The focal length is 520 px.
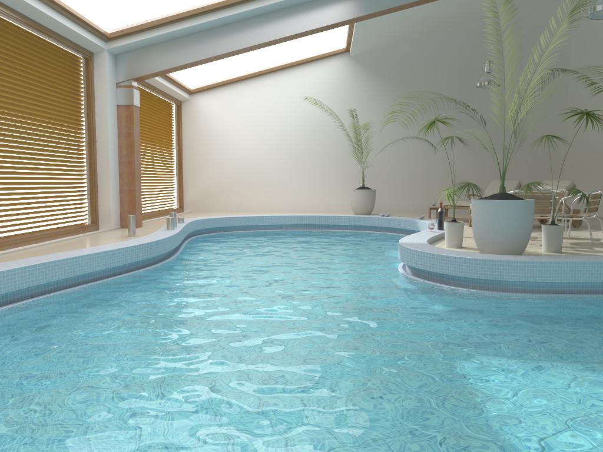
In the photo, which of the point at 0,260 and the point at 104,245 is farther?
the point at 104,245

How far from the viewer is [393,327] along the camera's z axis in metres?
3.94

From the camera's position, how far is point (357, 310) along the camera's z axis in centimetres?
446

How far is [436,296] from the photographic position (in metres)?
5.01

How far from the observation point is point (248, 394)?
2707 millimetres

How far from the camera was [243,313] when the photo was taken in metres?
4.35

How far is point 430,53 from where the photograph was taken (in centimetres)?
1370

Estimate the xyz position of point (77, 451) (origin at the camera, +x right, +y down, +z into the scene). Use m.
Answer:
(-0.92, 0.92, 2.13)

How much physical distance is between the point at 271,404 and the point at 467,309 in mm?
2475

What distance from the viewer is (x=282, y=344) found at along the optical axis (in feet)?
11.6

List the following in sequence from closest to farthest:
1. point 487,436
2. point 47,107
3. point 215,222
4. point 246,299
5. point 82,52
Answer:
point 487,436 → point 246,299 → point 47,107 → point 82,52 → point 215,222

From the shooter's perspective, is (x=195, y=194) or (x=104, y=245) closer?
(x=104, y=245)

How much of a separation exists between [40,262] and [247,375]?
9.77 feet

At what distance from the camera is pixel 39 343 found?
356 cm

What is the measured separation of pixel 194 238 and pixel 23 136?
3.69 metres

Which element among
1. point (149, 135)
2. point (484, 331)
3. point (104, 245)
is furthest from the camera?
point (149, 135)

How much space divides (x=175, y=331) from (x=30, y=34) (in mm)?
5752

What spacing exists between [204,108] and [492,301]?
10988mm

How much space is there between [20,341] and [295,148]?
1103 cm

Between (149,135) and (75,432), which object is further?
(149,135)

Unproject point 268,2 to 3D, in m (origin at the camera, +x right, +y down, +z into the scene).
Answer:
(-0.54, -3.68, 8.59)

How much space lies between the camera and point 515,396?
268 cm

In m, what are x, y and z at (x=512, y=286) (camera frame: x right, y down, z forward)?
(2.09, 0.60, 5.19)
